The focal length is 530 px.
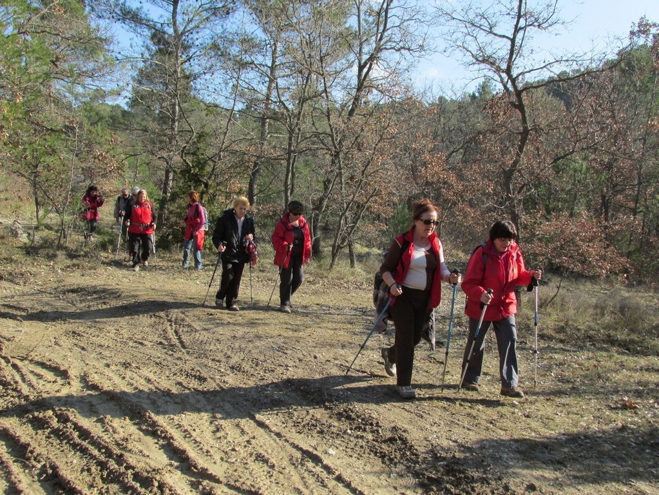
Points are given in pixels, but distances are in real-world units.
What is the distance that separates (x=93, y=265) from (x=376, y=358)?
25.2 feet

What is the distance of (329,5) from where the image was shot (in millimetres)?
12961

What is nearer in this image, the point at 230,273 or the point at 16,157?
the point at 230,273

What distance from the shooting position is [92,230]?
13.3 m

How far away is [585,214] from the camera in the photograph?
13367mm

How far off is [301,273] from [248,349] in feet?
7.88

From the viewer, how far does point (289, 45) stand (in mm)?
12844

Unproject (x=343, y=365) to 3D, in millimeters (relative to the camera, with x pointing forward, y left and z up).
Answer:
(6023, -162, -1349)

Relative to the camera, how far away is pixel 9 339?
6410 mm

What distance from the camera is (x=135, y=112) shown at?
25344 millimetres

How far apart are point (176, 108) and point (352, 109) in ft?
18.7

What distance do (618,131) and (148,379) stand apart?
14.9 metres

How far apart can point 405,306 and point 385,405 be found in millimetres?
927

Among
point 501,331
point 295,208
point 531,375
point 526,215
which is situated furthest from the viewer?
point 526,215

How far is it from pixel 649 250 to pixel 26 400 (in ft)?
72.3

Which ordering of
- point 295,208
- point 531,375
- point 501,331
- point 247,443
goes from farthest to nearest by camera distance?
point 295,208
point 531,375
point 501,331
point 247,443

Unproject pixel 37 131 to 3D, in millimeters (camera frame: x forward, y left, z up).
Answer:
(13188, 7292, 2906)

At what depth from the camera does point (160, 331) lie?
7.14 m

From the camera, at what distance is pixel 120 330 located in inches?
280

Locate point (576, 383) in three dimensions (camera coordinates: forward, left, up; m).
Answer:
(6.10, -2.86, -1.57)

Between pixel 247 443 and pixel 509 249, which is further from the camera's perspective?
pixel 509 249

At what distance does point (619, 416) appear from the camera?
5.04m

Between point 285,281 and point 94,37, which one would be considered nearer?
point 285,281
